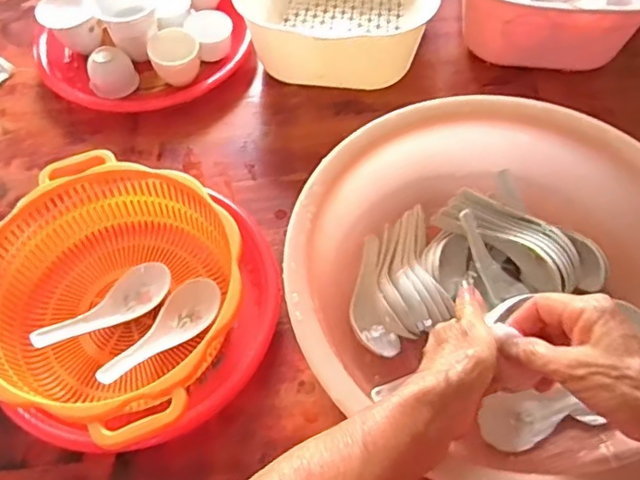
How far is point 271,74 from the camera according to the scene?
67.5 cm

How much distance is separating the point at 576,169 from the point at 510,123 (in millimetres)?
71

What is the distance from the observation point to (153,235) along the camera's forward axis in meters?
0.552

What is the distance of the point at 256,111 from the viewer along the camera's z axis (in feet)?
2.174

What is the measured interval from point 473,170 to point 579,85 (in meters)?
0.221

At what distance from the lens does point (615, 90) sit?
670 mm

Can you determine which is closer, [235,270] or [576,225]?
[235,270]

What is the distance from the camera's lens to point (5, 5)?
2.501 feet

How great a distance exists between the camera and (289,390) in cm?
49.2

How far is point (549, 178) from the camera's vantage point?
0.532m

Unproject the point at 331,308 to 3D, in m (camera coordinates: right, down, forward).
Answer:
(0.009, 0.057, 0.476)

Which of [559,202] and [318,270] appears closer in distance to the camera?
[318,270]

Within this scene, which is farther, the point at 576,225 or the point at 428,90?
the point at 428,90

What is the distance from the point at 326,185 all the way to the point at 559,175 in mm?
220

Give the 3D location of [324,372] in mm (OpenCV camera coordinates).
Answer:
(3, 90, 391)

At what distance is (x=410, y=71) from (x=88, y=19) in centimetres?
36.7

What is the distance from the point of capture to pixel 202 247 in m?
0.548

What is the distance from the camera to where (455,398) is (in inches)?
13.80

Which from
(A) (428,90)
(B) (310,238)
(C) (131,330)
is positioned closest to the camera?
(B) (310,238)

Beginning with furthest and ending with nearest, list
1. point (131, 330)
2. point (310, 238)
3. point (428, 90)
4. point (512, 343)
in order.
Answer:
1. point (428, 90)
2. point (131, 330)
3. point (310, 238)
4. point (512, 343)

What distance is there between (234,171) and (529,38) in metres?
0.353

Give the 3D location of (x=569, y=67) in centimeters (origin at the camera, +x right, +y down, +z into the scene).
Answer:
(28.3, -19.5, 66.1)

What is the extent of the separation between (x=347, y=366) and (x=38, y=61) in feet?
1.693
